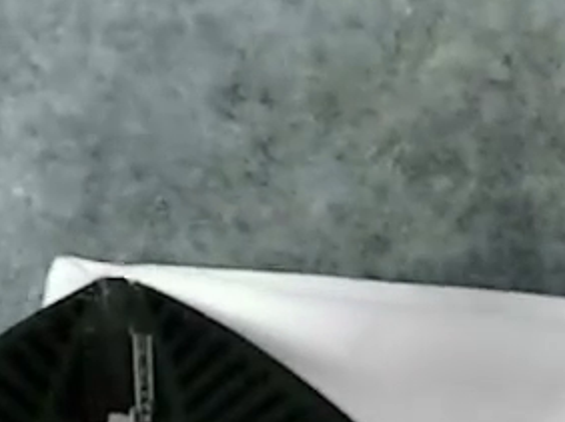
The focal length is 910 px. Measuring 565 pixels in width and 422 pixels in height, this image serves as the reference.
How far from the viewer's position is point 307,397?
105mm

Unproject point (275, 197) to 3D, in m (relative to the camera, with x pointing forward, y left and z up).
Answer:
(0.123, 0.001, 0.002)

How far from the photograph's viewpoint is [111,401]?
11.8 centimetres

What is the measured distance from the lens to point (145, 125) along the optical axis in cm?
11.6

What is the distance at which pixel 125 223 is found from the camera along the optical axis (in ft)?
0.39

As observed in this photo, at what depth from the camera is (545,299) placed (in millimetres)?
135

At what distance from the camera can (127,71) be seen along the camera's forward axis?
0.11 meters

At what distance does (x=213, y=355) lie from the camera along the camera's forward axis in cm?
11.1

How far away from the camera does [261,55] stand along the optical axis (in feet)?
0.38

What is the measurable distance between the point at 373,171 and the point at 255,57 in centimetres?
2.3

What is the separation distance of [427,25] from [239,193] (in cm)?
3.3

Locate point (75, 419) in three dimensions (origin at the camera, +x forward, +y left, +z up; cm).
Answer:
(11.1, 2.5, -2.6)

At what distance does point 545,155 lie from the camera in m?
0.13

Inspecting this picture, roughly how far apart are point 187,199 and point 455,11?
4.3 centimetres

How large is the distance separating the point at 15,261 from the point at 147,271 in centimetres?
1.8

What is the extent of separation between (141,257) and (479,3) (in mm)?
56

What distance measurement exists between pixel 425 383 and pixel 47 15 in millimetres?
72

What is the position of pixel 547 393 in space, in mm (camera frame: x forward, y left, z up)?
(136, -37, -25)
